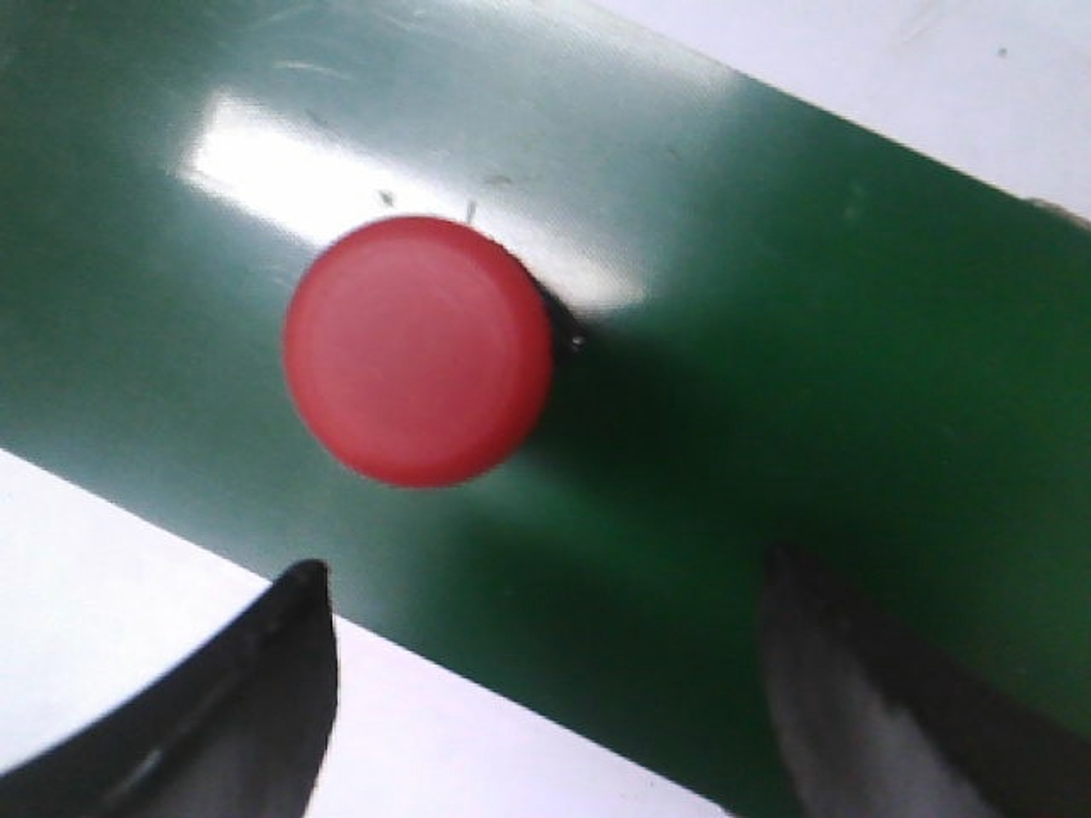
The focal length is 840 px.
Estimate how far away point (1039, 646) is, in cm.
18.6
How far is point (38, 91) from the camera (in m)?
0.20
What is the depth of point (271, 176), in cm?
19.0
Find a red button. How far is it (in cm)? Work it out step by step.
Pixel: (418, 358)
Opposite edges: (417, 217), (417, 486)
Size in pixels = 486 - 217 = 269 px
Actual size ~ 3.3 cm
Depth = focal length * actual size / size in pixels = 840 * 3.3 / 269 = 10.3 cm
